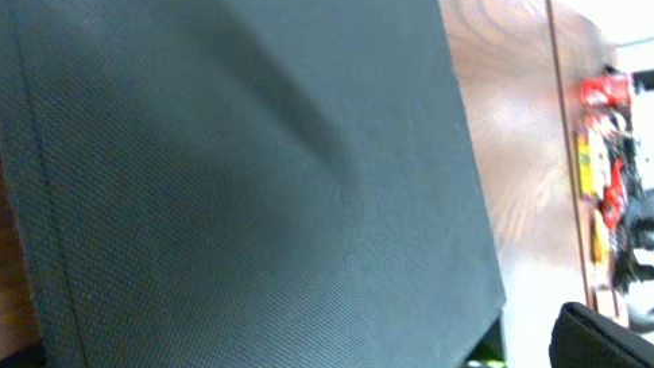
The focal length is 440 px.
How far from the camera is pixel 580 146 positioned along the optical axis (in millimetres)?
879

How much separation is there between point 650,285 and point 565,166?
75.4 cm

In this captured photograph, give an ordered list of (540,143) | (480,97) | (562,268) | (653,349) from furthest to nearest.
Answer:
(562,268) → (540,143) → (480,97) → (653,349)

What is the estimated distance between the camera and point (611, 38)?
166.0cm

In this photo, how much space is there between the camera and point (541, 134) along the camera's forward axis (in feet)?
2.147

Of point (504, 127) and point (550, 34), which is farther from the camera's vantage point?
point (550, 34)

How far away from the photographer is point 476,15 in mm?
461

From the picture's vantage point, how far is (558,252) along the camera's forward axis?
688 millimetres

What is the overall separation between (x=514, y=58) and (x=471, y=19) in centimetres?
15.5

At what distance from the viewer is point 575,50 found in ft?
3.168

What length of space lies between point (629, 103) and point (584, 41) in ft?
0.758

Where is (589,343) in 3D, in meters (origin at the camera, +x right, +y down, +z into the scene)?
(0.048, 0.029, 0.078)

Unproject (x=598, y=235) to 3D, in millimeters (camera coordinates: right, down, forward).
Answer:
(603, 114, 945)

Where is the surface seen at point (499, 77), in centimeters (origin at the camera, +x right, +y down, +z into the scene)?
(20.7, -12.8, 51.0)

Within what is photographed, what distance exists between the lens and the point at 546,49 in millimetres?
734

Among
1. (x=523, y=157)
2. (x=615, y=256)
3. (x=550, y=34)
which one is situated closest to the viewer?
(x=523, y=157)

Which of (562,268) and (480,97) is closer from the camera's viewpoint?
(480,97)

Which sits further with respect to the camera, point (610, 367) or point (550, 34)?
point (550, 34)

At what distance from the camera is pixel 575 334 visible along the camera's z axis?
8.4 cm

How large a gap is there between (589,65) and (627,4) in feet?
0.552

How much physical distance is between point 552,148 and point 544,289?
0.239m

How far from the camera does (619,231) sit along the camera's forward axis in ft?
3.729

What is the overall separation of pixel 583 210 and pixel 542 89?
0.346 m
